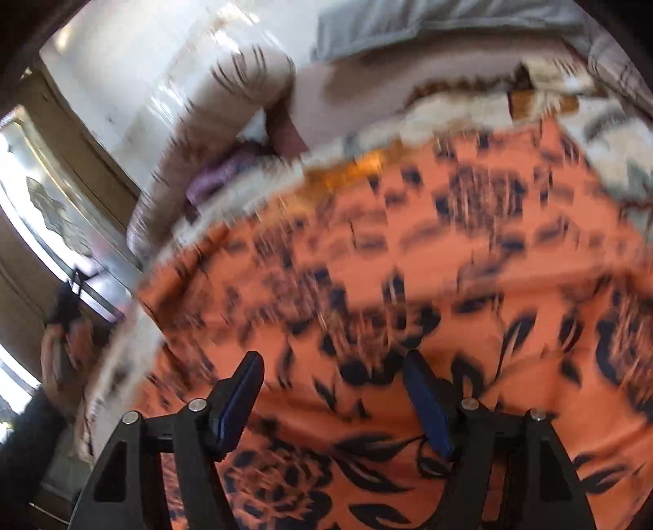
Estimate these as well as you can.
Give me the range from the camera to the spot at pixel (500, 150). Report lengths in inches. About 6.0 in
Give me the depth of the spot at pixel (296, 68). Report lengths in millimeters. About 339 mm
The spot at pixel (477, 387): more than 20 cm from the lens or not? No
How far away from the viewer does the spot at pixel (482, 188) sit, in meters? About 0.139 m
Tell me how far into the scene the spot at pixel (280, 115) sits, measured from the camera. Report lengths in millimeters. About 404 mm
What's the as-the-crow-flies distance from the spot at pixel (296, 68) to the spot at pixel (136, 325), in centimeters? About 56.3 cm
